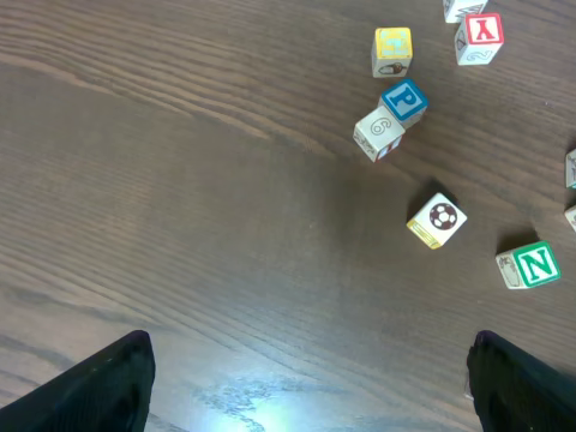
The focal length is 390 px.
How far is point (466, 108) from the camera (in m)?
0.353
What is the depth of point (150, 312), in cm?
32.6
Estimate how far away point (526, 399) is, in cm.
6.7
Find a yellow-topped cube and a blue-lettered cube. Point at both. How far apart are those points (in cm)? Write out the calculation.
Yellow-topped cube: at (391, 49), depth: about 33.4 cm
Blue-lettered cube: at (405, 101), depth: about 32.3 cm
Offset in the image plane: about 4.8 cm
Depth offset = 33.4 - 32.3 = 1.1 cm
Distance = sqrt(offset in the image plane^2 + depth offset^2) = sqrt(4.8^2 + 1.1^2) = 4.9 cm
